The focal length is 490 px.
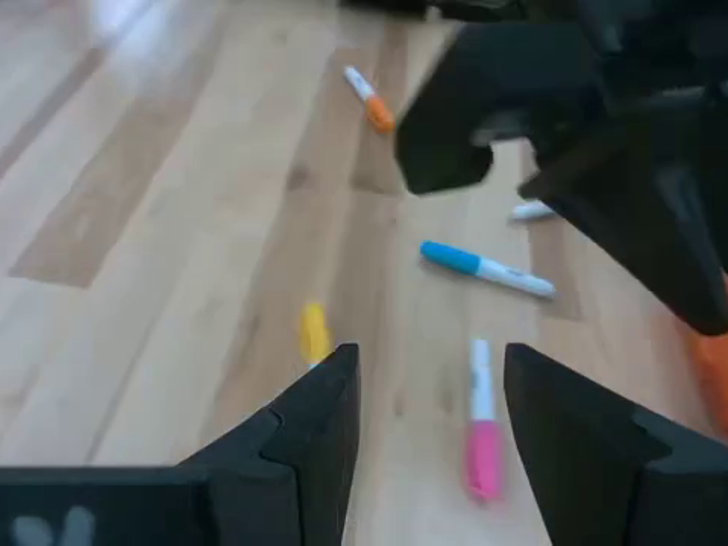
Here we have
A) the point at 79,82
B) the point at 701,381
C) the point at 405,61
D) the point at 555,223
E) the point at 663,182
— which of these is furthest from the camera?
the point at 405,61

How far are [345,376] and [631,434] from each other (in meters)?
0.046

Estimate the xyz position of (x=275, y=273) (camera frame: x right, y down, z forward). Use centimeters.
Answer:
(-5.3, 0.1, 30.1)

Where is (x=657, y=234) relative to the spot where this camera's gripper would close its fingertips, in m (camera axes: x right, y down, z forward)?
(0.074, -0.031, 0.036)

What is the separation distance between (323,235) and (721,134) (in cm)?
22.1

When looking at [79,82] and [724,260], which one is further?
[79,82]

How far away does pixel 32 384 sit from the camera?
24.7cm

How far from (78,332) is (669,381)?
333 mm

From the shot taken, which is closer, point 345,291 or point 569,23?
point 569,23

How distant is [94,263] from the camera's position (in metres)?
0.294

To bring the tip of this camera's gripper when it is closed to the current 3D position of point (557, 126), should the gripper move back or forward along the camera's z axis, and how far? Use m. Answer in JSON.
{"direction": "forward", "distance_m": 0.037}

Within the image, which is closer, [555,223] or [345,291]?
[345,291]

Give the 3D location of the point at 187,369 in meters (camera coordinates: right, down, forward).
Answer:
(-0.091, 0.050, 0.259)

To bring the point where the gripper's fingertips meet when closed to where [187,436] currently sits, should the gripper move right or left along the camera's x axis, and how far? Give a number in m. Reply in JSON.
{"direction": "left", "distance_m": 0.100}

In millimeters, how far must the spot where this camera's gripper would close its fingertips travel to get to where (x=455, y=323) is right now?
187

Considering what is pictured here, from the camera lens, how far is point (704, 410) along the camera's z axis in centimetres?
27.1

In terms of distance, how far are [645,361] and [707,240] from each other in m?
0.174

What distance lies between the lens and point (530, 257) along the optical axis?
0.329 metres

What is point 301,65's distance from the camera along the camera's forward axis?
17.31 inches

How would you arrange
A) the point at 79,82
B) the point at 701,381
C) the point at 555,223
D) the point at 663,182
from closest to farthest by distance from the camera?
the point at 663,182 < the point at 701,381 < the point at 555,223 < the point at 79,82

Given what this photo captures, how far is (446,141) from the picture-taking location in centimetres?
15.7

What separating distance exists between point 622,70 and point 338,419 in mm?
139

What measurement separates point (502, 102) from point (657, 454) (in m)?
0.103

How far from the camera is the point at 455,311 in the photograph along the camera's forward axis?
29.7cm

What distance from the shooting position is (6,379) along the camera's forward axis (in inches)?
9.72

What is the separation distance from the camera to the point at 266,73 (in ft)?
1.403

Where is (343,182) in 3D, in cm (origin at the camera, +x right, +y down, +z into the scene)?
(-1.4, -6.5, 35.5)
